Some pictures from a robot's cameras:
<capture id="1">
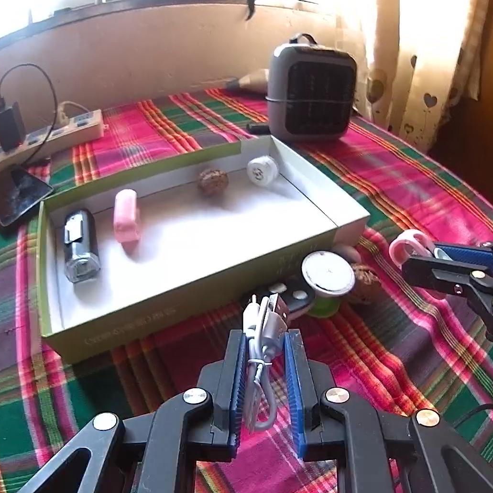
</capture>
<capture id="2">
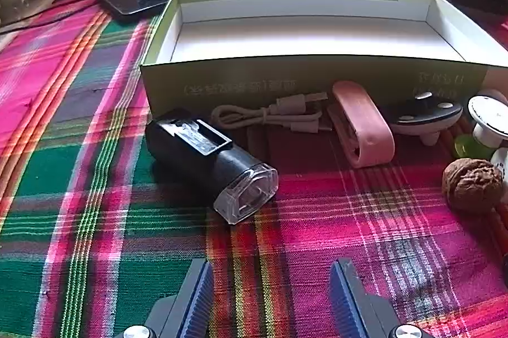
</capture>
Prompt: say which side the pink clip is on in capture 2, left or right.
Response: right

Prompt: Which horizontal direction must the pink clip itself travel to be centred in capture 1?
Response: right

